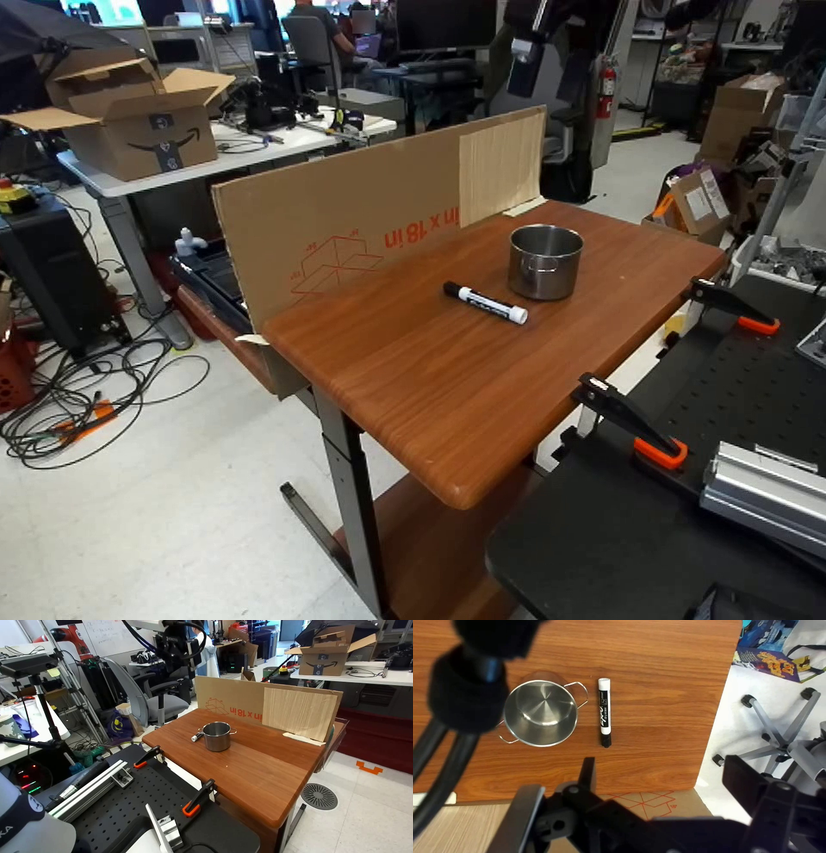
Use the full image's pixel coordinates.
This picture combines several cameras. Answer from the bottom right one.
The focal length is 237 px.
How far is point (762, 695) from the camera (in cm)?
135.8
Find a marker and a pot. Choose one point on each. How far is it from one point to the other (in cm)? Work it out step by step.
Marker: pixel (605, 712), depth ≈ 37.8 cm
Pot: pixel (541, 717), depth ≈ 38.0 cm
Offset in the image plane ≈ 10.2 cm
Depth offset = 38.0 − 37.8 = 0.2 cm
Distance = √(offset in the image plane² + depth offset²) = √(10.2² + 0.2²) = 10.2 cm
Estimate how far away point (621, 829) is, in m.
0.08
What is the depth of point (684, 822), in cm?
9.2
